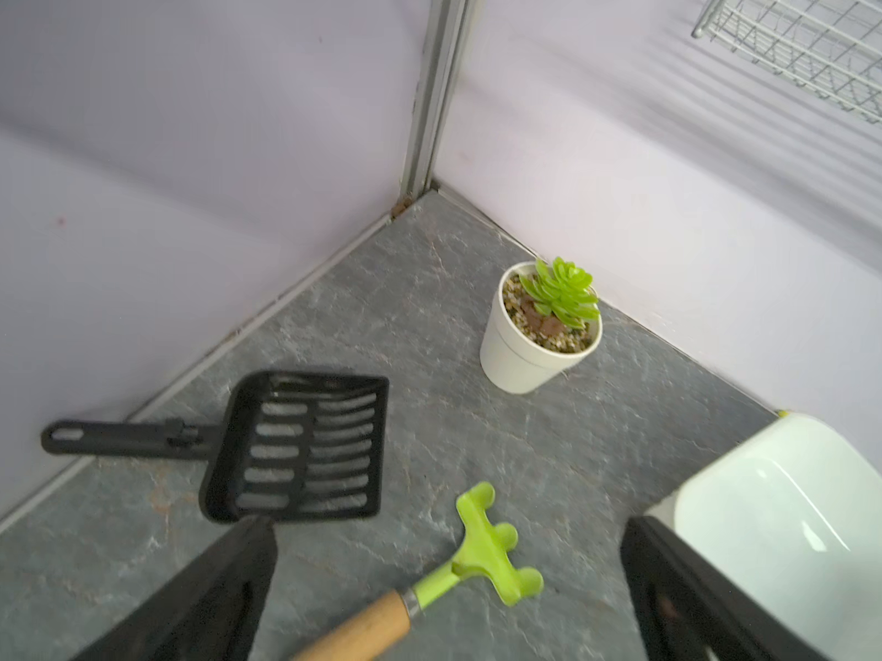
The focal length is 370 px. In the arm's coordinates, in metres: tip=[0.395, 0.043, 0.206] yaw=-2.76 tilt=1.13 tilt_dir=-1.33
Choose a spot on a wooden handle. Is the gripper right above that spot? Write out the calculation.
Wooden handle: pixel (380, 625)
Where the gripper would land: (359, 587)
Gap right in the picture ~ 0.013 m
Gap up in the picture ~ -0.018 m
Picture right, in the arm's axes = (cos(yaw), sin(yaw)) = (cos(-2.76), sin(-2.76)) = (-0.928, -0.372)
Picture up, in the arm's axes = (-sin(yaw), cos(yaw)) = (0.372, -0.928)
Move = gap right * picture right + gap up * picture up = 0.013 * (-0.928, -0.372) + (-0.018) * (0.372, -0.928) = (-0.019, 0.012) m
New position = tip + move = (0.395, 0.043) + (-0.019, 0.012) = (0.376, 0.055) m
Distance to move = sqrt((-0.019)**2 + 0.012**2) = 0.022 m
Lined up (within 0.02 m)? 0.022 >= 0.02, so no
